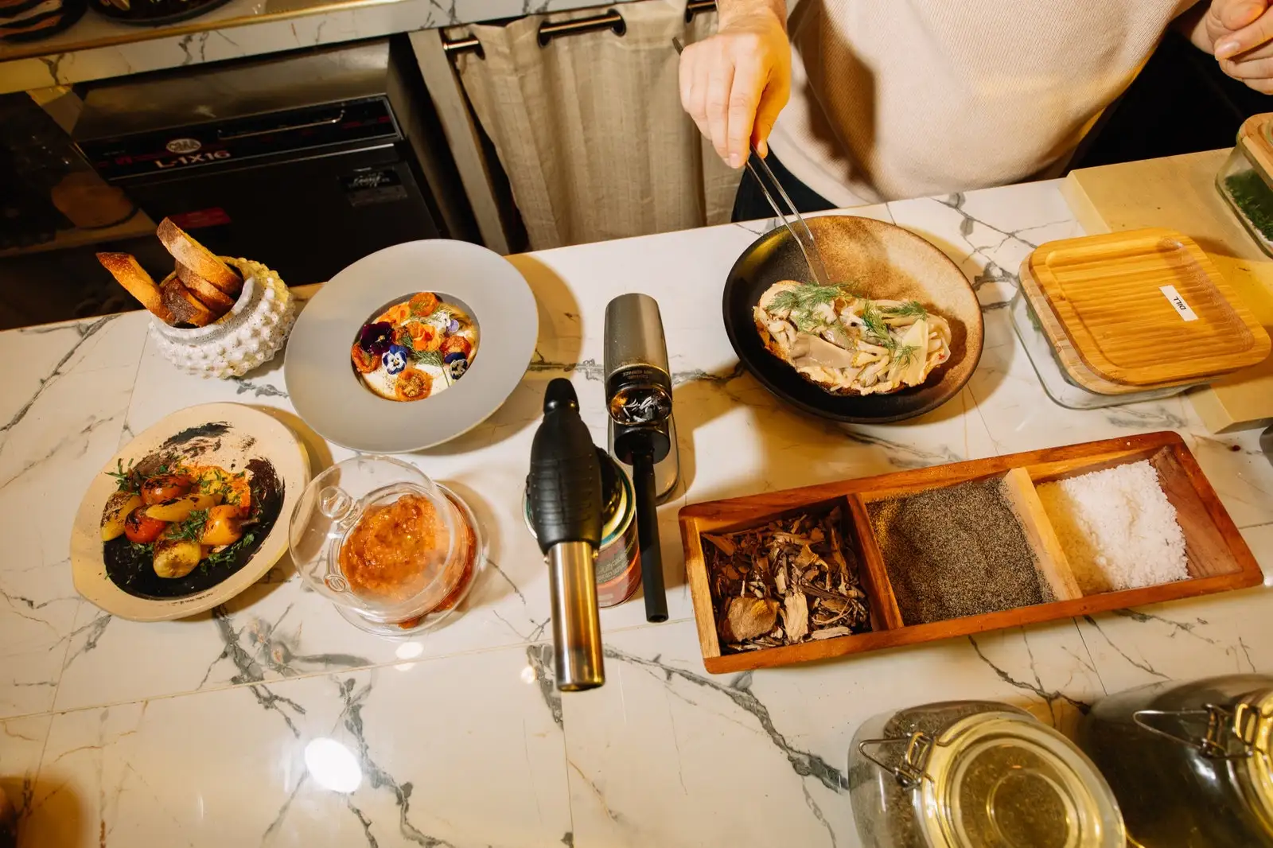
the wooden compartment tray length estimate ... 40.9 centimetres
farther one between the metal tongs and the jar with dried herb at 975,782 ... the metal tongs
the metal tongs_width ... 2.0 centimetres
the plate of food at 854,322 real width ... 22.1 centimetres
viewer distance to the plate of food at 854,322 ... 63.1 centimetres
